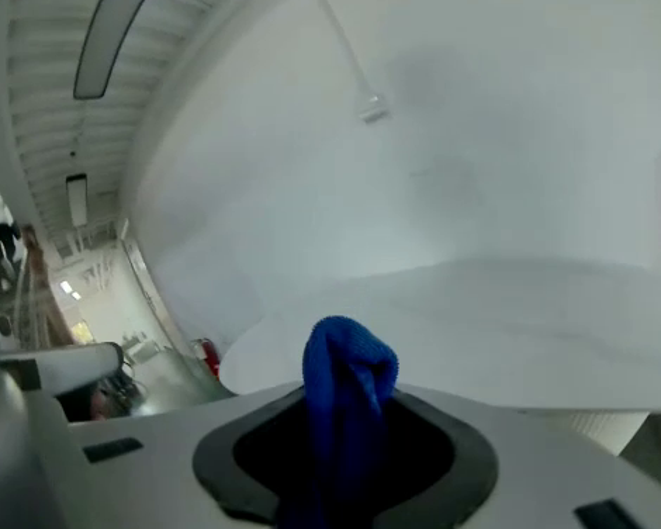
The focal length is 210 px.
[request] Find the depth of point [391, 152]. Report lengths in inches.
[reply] 22
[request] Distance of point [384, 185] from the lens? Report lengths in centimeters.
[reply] 62
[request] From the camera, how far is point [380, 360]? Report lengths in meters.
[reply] 0.09
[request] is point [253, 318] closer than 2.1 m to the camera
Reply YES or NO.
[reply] YES.
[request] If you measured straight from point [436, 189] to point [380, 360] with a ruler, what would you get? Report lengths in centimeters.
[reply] 60
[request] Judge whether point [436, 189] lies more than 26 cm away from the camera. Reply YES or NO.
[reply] YES.
